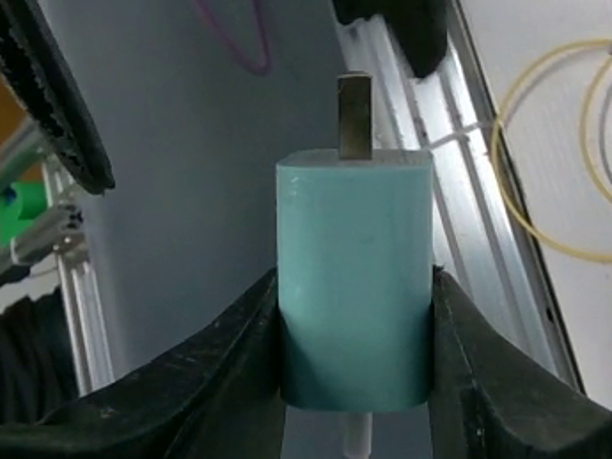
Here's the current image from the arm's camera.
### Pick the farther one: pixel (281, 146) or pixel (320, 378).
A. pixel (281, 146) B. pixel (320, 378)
A. pixel (281, 146)

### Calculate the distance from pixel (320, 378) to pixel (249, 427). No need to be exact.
5 cm.

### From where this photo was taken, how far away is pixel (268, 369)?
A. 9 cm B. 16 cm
A. 9 cm

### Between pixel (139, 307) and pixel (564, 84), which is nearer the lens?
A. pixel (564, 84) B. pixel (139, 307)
A. pixel (564, 84)

